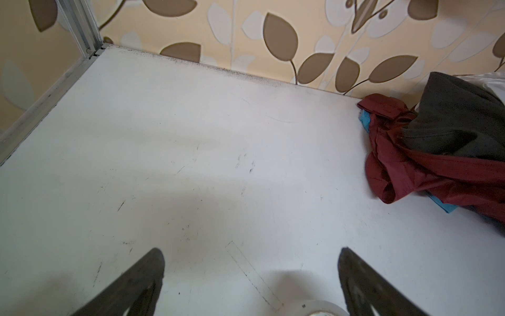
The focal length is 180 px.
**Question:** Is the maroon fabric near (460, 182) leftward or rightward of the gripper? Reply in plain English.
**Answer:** The maroon fabric near (460, 182) is positioned to the gripper's right.

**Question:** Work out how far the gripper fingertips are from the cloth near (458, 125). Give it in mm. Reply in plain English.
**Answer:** The separation between the fingertips and the cloth near (458, 125) measures 440 millimetres.

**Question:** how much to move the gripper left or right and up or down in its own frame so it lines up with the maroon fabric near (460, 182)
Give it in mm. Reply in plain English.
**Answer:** Aligning the claw with the maroon fabric near (460, 182) in the tool frame takes 363 millimetres to the right and 84 millimetres down.

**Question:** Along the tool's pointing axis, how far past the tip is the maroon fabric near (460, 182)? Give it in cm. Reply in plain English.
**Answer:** Only counting the approach direction, the maroon fabric near (460, 182) is forward of the fingertip plane by 18.6 centimetres.

